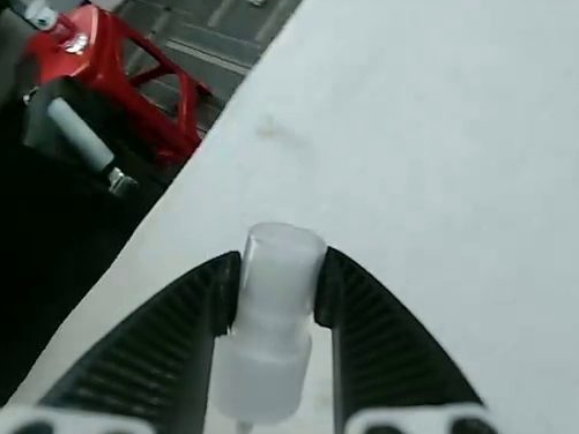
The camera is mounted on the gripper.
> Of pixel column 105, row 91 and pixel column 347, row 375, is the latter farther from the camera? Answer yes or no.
no
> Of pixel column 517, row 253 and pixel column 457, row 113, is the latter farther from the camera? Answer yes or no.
yes
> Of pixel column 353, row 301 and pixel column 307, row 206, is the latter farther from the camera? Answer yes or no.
yes
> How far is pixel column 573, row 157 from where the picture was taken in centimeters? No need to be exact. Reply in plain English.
Roughly 34cm.
